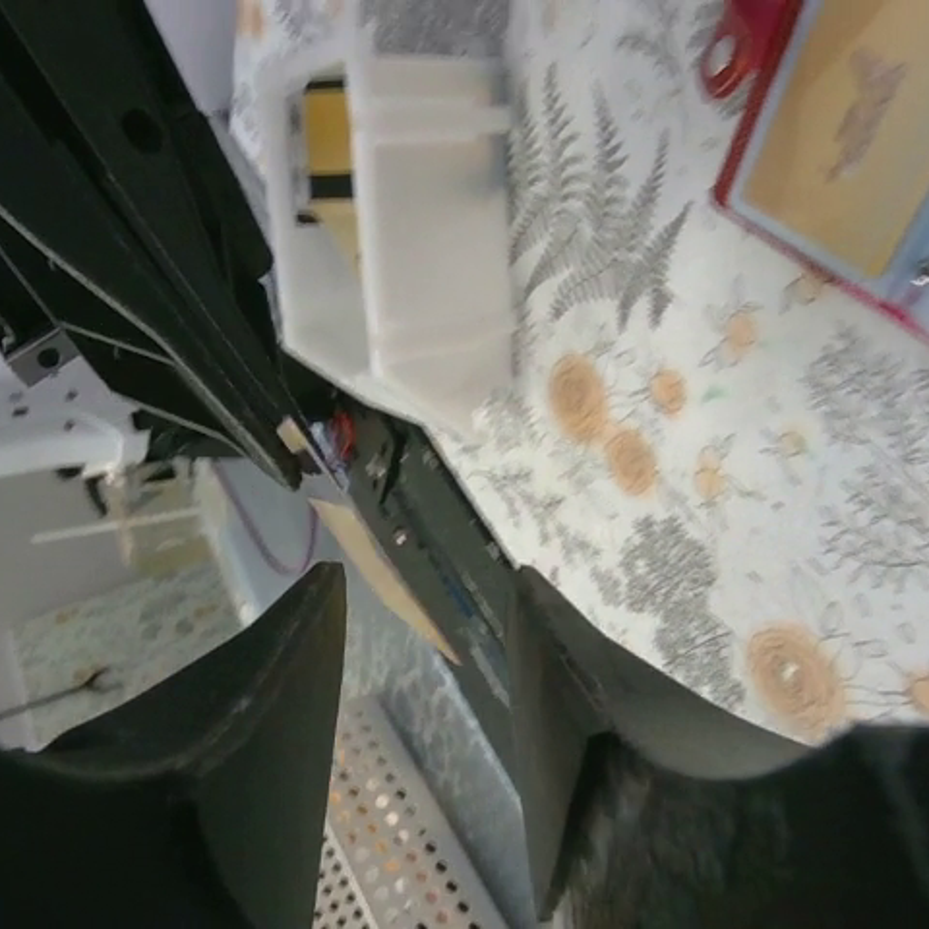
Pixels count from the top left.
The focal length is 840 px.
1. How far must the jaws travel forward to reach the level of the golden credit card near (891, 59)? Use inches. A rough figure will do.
Something like 5 inches.
